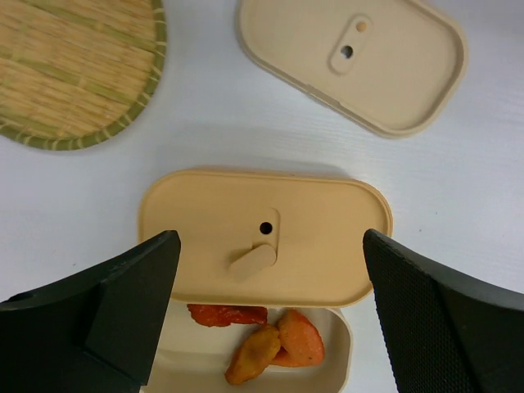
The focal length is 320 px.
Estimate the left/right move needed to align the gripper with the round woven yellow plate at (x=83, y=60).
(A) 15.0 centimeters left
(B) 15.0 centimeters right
A
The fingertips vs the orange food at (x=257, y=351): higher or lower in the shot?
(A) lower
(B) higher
B
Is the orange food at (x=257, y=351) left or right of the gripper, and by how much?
0.9 centimeters left
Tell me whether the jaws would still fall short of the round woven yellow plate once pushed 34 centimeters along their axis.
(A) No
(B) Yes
A
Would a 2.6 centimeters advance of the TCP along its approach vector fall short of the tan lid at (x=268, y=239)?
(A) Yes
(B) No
A
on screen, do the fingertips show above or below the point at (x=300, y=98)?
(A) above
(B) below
B
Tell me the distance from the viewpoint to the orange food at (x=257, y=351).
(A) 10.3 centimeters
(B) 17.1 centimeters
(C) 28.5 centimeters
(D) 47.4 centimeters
C
